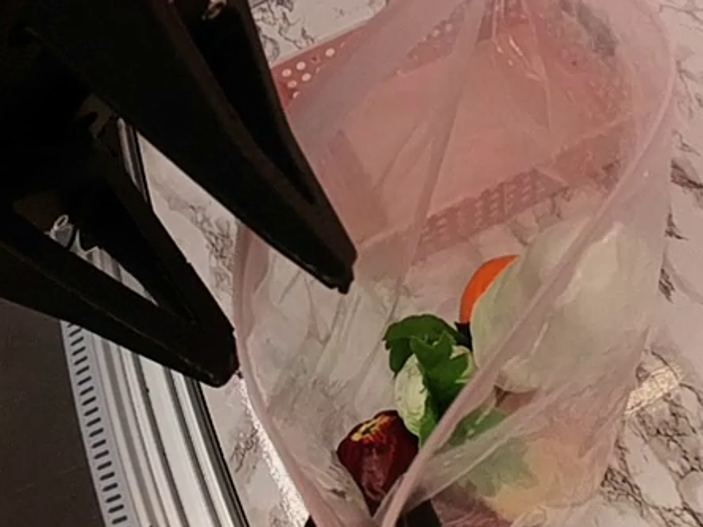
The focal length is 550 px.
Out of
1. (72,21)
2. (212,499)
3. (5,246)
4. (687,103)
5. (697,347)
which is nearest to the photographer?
(72,21)

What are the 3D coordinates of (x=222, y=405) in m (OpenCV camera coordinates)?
(-0.109, 0.121, 0.444)

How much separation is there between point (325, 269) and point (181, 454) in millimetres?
393

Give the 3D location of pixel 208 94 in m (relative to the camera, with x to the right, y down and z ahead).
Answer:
(-0.023, -0.027, 0.084)

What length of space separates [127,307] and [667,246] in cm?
43.0

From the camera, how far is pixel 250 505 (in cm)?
40.5

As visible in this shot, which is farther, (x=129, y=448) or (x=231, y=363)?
(x=129, y=448)

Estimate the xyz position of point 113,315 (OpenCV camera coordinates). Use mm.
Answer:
(-48, 11, 104)

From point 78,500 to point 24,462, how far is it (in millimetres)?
84

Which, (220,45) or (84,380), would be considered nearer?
(220,45)

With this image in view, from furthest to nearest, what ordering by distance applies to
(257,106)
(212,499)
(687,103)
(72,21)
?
(687,103), (212,499), (257,106), (72,21)

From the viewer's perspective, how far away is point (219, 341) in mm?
125

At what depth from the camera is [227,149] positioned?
8.9 centimetres

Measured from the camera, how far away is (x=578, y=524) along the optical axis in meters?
0.343

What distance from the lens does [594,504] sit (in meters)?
0.346

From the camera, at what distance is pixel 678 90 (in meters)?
0.456

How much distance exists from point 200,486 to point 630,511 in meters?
0.339

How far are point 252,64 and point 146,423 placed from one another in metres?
0.419

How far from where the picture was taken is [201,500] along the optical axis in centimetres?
41.5

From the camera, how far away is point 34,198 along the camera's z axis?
10.8 cm

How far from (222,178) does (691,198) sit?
45.4cm

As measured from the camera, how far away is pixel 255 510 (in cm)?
40.3

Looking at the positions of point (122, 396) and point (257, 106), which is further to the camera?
point (122, 396)
